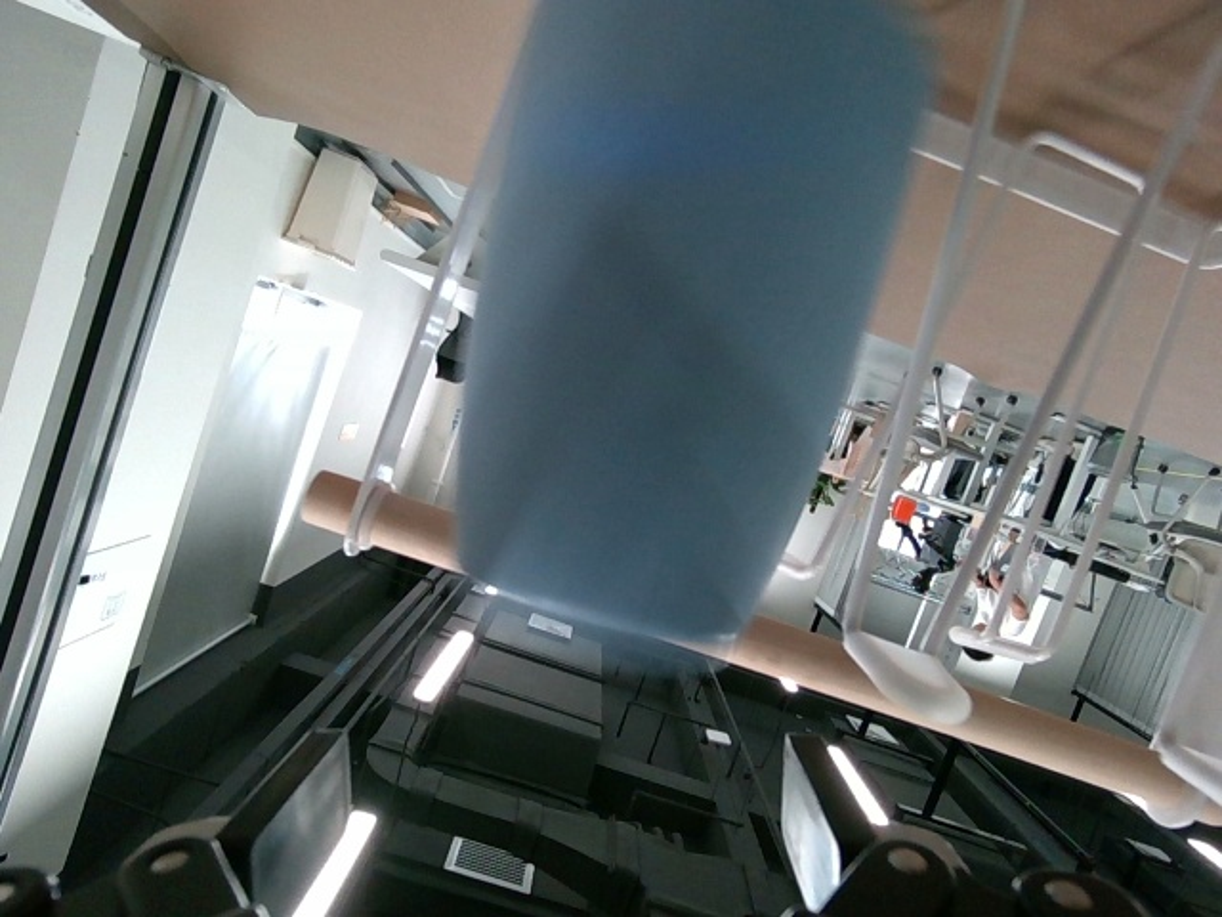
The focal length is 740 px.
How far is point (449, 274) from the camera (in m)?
0.21
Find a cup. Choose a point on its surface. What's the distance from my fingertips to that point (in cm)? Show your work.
Where the fingertips would meet: at (570, 746), depth: about 16.4 cm
Cup: at (678, 327), depth: about 13.0 cm
Ahead = object depth - fingertip depth = 13.0 - 16.4 = -3.4 cm
Right of the fingertips: about 2.1 cm
Down from the fingertips: about -8.7 cm
Total distance = sqrt(ahead^2 + right^2 + down^2) = sqrt((-3.4)^2 + 2.1^2 + (-8.7)^2) = 9.6 cm
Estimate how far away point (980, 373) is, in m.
0.58
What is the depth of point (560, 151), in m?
0.13
